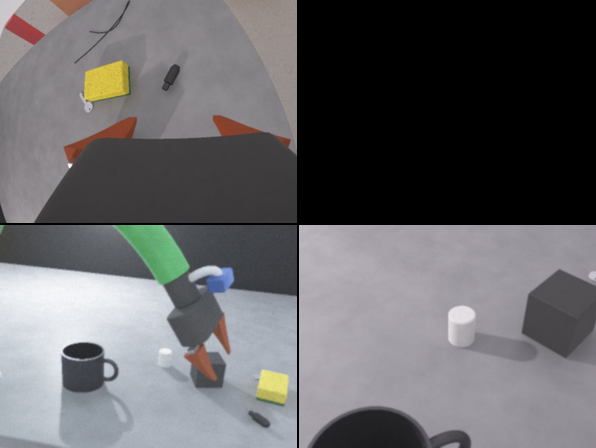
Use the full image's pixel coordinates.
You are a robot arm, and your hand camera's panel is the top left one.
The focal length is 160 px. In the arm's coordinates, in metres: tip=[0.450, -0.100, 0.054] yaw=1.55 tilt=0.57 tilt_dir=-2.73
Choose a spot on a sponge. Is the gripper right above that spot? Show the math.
Sponge: at (107, 82)
Spot straight below the gripper: (189, 124)
Offset right in the image ≈ -0.138 m
Offset up in the image ≈ 0.076 m
Image right, in the arm's axes = (cos(yaw), sin(yaw)) = (cos(1.55), sin(1.55)) = (0.021, 1.000)
Image up, in the arm's axes = (-sin(yaw), cos(yaw)) = (-1.000, 0.021)
Move = offset right × image right + offset up × image up = -0.138 × (0.021, 1.000) + 0.076 × (-1.000, 0.021) = (-0.079, -0.136) m
Target = tip + move = (0.450, -0.100) + (-0.079, -0.136) = (0.371, -0.236) m
Distance to move = √((-0.079)² + (-0.136)²) = 0.157 m
Lined up (within 0.02 m)? 0.157 ≥ 0.02, so no
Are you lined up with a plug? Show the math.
Plug: at (170, 76)
Spot straight below the gripper: (189, 124)
Offset right in the image ≈ -0.025 m
Offset up in the image ≈ 0.078 m
Image right, in the arm's axes = (cos(yaw), sin(yaw)) = (cos(1.55), sin(1.55)) = (0.021, 1.000)
Image up, in the arm's axes = (-sin(yaw), cos(yaw)) = (-1.000, 0.021)
Move = offset right × image right + offset up × image up = -0.025 × (0.021, 1.000) + 0.078 × (-1.000, 0.021) = (-0.079, -0.023) m
Target = tip + move = (0.450, -0.100) + (-0.079, -0.023) = (0.371, -0.123) m
Distance to move = √((-0.079)² + (-0.023)²) = 0.082 m
Lined up (within 0.02 m)? 0.082 ≥ 0.02, so no
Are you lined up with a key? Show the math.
Key: at (87, 104)
Spot straight below the gripper: (189, 124)
Offset right in the image ≈ -0.207 m
Offset up in the image ≈ 0.043 m
Image right, in the arm's axes = (cos(yaw), sin(yaw)) = (cos(1.55), sin(1.55)) = (0.021, 1.000)
Image up, in the arm's axes = (-sin(yaw), cos(yaw)) = (-1.000, 0.021)
Move = offset right × image right + offset up × image up = -0.207 × (0.021, 1.000) + 0.043 × (-1.000, 0.021) = (-0.047, -0.206) m
Target = tip + move = (0.450, -0.100) + (-0.047, -0.206) = (0.403, -0.306) m
Distance to move = √((-0.047)² + (-0.206)²) = 0.211 m
Lined up (within 0.02 m)? 0.211 ≥ 0.02, so no
